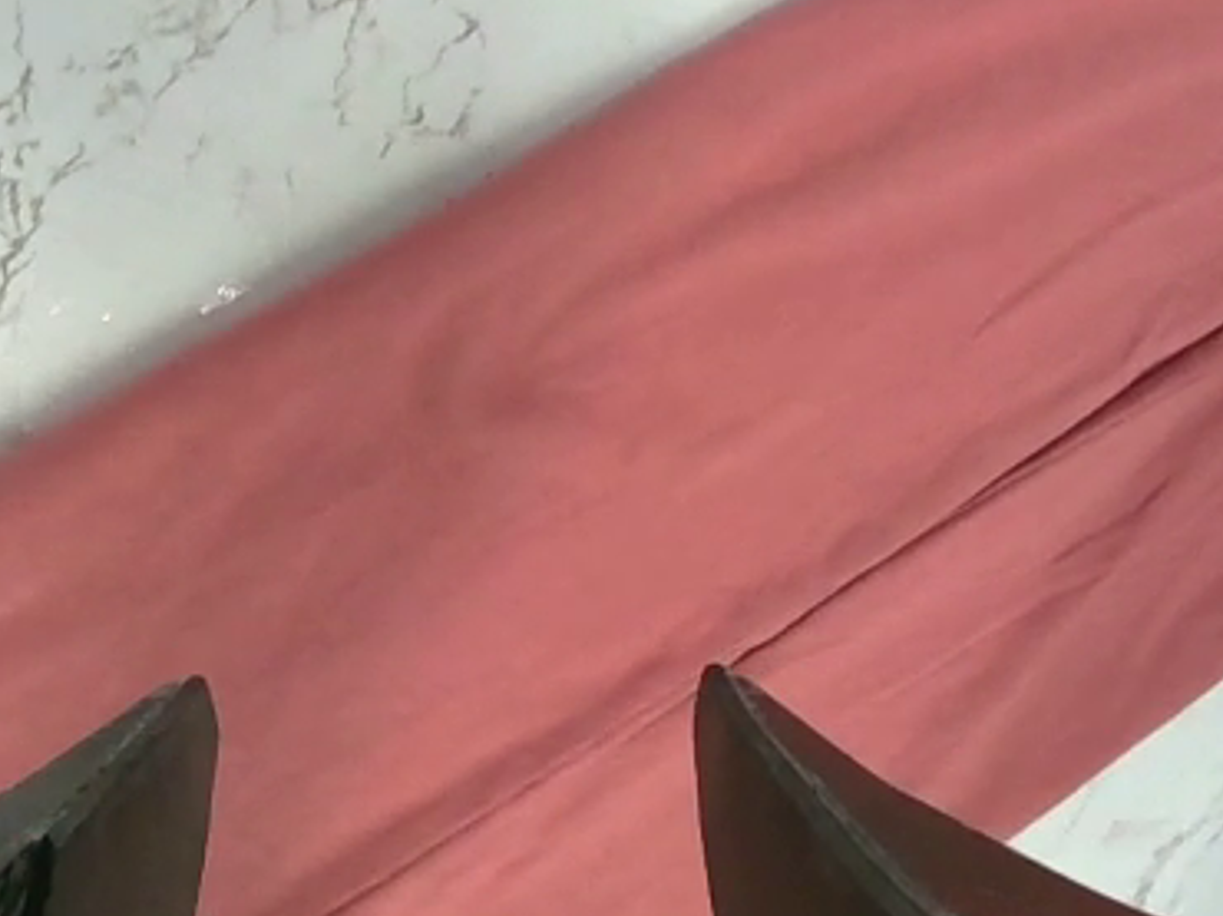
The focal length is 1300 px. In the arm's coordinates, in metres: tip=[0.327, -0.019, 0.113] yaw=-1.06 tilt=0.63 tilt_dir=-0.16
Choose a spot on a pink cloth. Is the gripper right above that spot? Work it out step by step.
Pink cloth: at (1006, 329)
Spot straight below the gripper: (218, 448)
Error right in the picture ~ 0.190 m
Error up in the picture ~ 0.004 m
Picture right, in the arm's axes = (cos(yaw), sin(yaw)) = (cos(-1.06), sin(-1.06)) = (0.489, -0.872)
Picture up, in the arm's axes = (-sin(yaw), cos(yaw)) = (0.872, 0.489)
Move = error right * picture right + error up * picture up = 0.190 * (0.489, -0.872) + 0.004 * (0.872, 0.489) = (0.096, -0.164) m
Goal = tip + move = (0.327, -0.019) + (0.096, -0.164) = (0.423, -0.183) m
Distance to move = sqrt(0.096**2 + (-0.164)**2) = 0.190 m
Lined up (within 0.02 m)? 0.190 >= 0.02, so no
